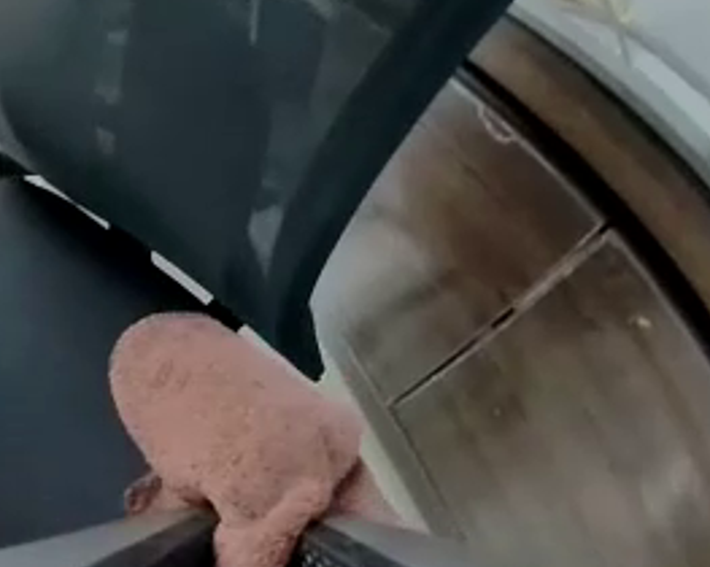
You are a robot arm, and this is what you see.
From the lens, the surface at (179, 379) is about 111mm away.
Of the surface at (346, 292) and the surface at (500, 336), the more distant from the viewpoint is the surface at (346, 292).
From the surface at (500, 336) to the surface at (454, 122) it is 228mm.
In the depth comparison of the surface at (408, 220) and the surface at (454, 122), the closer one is the surface at (454, 122).
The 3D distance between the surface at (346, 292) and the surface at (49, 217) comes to 462mm.
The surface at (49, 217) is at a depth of 404mm.
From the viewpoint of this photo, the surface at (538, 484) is 446mm away.
